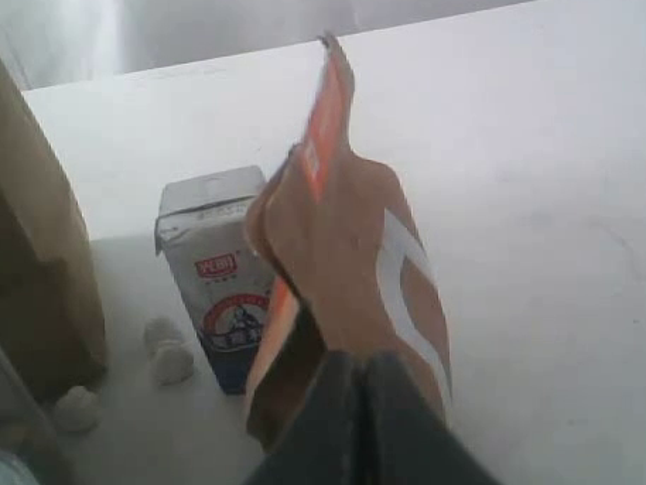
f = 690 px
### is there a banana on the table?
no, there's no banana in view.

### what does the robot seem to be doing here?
picking up items from a table

### Which one's nearer, the surface at (13,95) or the carton at (216,279)?
carton at (216,279)

### From the camera, how far is the surface at (404,371)? I need it in mm.
108

### Find the depth of the surface at (95,327). I need it in mm.
389

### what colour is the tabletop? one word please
white

